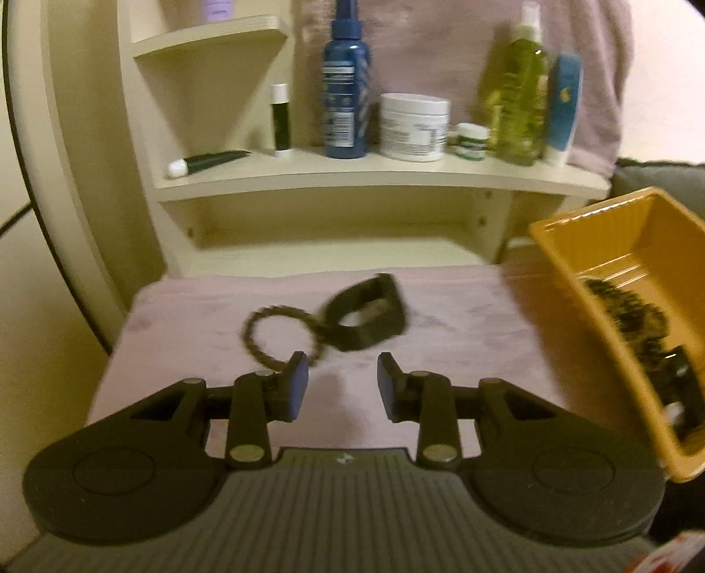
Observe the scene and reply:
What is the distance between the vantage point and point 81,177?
0.29 m

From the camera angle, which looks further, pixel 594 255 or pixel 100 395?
pixel 594 255

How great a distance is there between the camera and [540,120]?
0.25m

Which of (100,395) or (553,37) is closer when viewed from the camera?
(100,395)

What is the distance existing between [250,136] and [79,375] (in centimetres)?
40.0

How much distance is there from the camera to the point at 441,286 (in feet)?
0.92

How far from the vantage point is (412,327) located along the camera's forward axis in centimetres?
24.3

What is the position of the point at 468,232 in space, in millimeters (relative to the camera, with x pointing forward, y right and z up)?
(367, 147, 59)

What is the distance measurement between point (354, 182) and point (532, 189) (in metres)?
0.17

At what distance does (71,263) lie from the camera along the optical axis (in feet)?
1.05

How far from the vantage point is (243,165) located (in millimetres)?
269

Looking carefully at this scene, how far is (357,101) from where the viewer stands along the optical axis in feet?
0.79

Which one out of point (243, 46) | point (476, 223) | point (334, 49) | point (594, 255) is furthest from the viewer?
point (476, 223)

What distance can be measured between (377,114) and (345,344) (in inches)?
8.13

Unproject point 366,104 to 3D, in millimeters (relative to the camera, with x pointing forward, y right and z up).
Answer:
(249, 19, 150)

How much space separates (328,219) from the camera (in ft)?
1.22

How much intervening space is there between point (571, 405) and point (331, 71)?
0.31 m

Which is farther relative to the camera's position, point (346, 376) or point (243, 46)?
point (243, 46)

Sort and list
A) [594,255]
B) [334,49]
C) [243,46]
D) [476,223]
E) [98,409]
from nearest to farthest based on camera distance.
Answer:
1. [98,409]
2. [334,49]
3. [243,46]
4. [594,255]
5. [476,223]

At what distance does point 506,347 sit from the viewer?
8.81 inches

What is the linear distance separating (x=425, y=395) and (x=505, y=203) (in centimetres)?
26.6

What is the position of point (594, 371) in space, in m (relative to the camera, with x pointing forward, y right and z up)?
(0.197, 0.198, -0.071)

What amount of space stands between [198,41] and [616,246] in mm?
445
